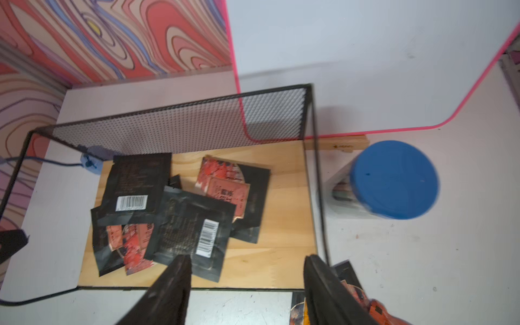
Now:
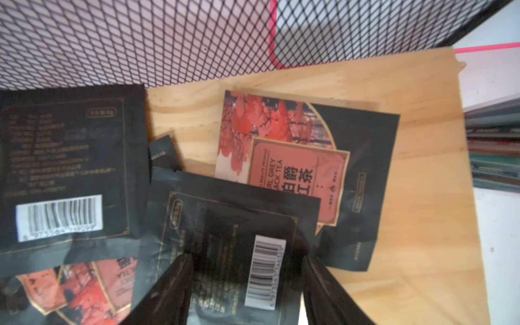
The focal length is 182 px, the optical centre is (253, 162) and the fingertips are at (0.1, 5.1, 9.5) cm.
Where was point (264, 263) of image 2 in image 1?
[207, 232]
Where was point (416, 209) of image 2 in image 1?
[282, 213]
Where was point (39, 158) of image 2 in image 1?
[128, 180]
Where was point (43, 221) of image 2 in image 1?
[125, 203]
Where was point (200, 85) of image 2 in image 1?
[194, 153]
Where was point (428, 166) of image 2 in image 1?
[288, 192]
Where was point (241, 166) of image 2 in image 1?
[204, 188]
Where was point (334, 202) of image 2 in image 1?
[242, 207]
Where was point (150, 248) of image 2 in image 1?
[159, 222]
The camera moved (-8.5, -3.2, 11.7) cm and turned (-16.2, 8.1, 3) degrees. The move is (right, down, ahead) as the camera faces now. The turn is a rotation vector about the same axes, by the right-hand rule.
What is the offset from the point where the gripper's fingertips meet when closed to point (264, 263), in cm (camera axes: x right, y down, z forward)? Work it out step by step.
Match in image 1: (207, 232)
Lens distortion: small
Corrected for the turn = (207, 232) rotated by (16.2, -8.1, -3) degrees = (185, 182)
Disparity in y = 182 − 263 = -81 px
Pixels from centre = 182 − 162 = 20 px
Depth = (focal length × move down − pixels from centre × move ahead) / disparity = (182 × (-3.2) − 20 × 11.7) / (-81) = (-582.4 − 234) / (-81) = -816.4 / (-81) = 10.1 cm
Right of the camera ≈ 0.6 cm
Down from the camera ≈ 5.2 cm
From the fingertips = (right, down, depth) − fingertips = (0.6, 5.2, 10.1) − (0.1, 5.1, 9.5) = (0.5, 0.1, 0.6) cm
Would closing now pinch that exact spot? yes
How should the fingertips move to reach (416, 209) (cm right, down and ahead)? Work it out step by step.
Match in image 1: (282, 213)
Lens distortion: small
Corrected for the turn = (282, 213) rotated by (16.2, -8.1, -3) degrees = (256, 159)
Disparity in x = 256 − 416 = -160 px
Pixels from centre = 256 − 253 = 3 px
Depth = (focal length × move right − pixels from centre × move ahead) / disparity = (182 × (-8.5) − 3 × 11.7) / (-160) = (-1547 − 35.1) / (-160) = -1582.1 / (-160) = 9.9 cm
Right of the camera ≈ 9.0 cm
Down from the camera ≈ 2.4 cm
From the fingertips = (right, down, depth) − fingertips = (9.0, 2.4, 9.9) − (0.1, 5.1, 9.5) = (8.9, -2.7, 0.4) cm
Would closing now pinch that exact spot? no
